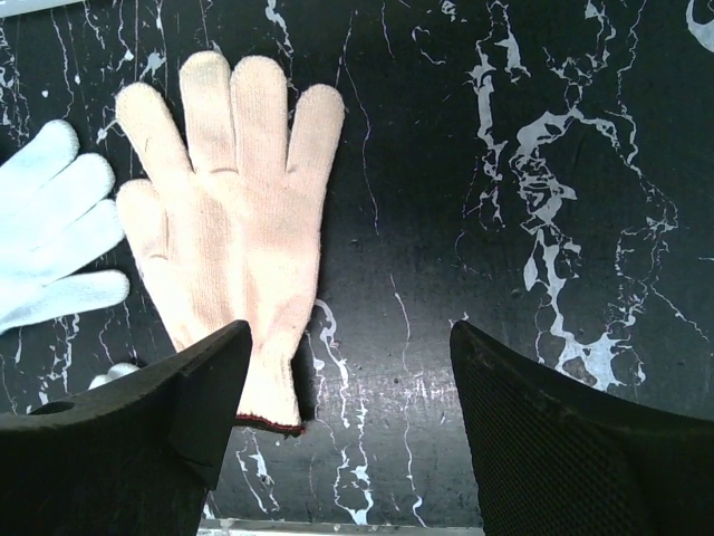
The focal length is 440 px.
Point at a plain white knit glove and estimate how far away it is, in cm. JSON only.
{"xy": [60, 223], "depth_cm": 27.8}
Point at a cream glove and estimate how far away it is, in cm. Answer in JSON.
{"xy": [221, 228], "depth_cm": 24.8}
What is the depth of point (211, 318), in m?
0.25
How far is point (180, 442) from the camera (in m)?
0.09
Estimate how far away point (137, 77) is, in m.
0.26
